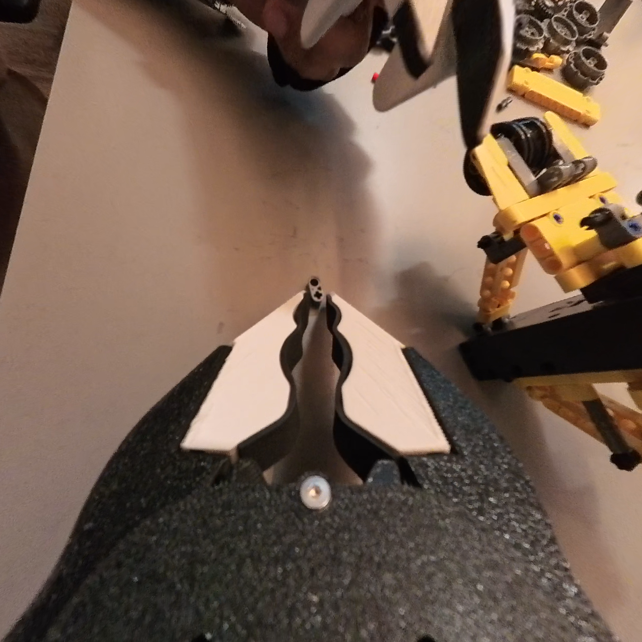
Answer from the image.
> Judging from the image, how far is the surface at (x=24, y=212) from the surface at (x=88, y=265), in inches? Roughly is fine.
That's roughly 2 inches.
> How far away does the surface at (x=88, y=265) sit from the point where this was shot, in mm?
About 141 millimetres.
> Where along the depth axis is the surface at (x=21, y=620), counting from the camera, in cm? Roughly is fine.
The surface at (x=21, y=620) sits about 4 centimetres away.
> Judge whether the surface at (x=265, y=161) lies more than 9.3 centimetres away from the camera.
yes
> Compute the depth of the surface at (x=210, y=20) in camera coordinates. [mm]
Maybe 198 millimetres.
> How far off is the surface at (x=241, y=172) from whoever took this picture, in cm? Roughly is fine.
It's 17 centimetres away.
